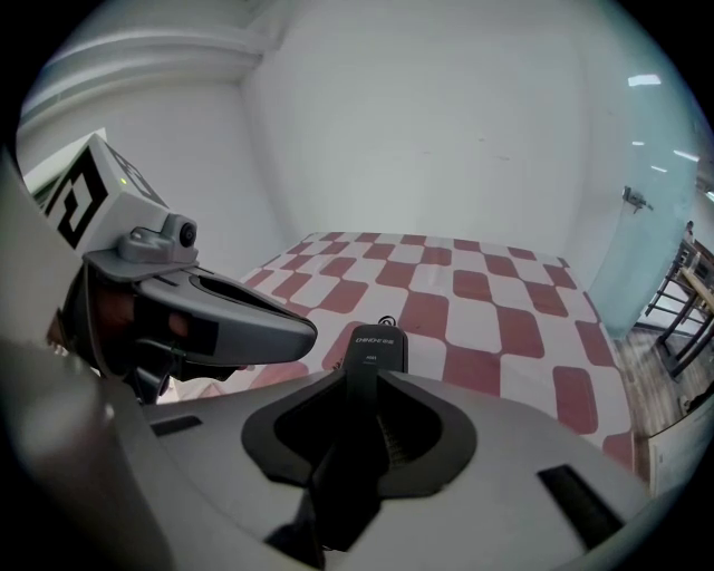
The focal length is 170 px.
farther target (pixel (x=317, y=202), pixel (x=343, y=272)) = pixel (x=317, y=202)
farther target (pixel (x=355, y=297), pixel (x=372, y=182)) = pixel (x=372, y=182)
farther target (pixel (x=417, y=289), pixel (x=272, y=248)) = pixel (x=272, y=248)
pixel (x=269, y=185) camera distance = 119cm
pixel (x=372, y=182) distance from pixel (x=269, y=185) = 90cm
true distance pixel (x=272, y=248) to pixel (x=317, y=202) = 60cm
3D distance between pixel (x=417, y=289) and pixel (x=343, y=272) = 16cm
